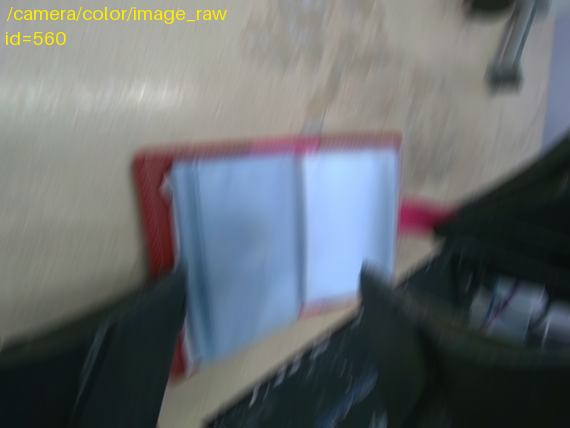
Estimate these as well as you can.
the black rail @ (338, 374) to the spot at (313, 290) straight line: 9.1 cm
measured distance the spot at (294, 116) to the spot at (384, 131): 9.2 cm
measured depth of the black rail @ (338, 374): 25.4 cm
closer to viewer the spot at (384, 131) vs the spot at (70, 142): the spot at (70, 142)
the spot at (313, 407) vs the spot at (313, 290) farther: the spot at (313, 407)
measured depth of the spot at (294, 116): 19.3 cm
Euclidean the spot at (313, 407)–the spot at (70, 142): 21.7 cm
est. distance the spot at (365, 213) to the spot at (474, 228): 6.7 cm
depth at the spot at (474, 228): 21.2 cm
